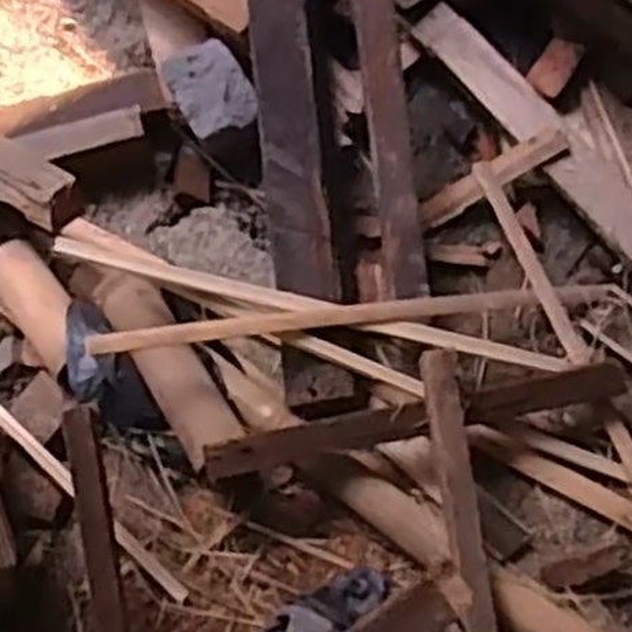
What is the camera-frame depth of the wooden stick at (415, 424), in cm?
82.6
